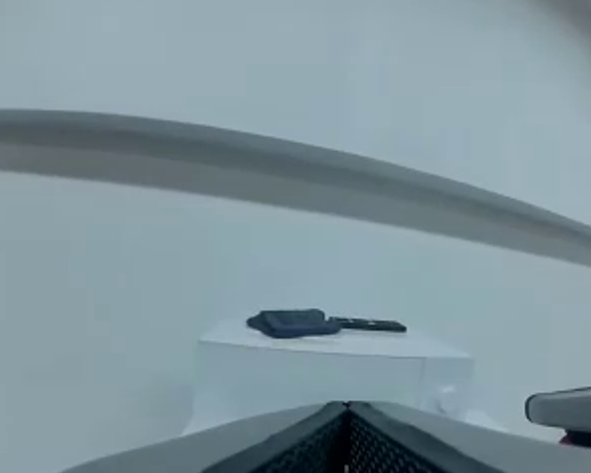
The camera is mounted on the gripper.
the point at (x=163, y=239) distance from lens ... 911 mm
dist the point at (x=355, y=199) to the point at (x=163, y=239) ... 631 mm
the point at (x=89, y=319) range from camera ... 850 mm
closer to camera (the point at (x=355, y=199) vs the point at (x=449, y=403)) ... the point at (x=449, y=403)
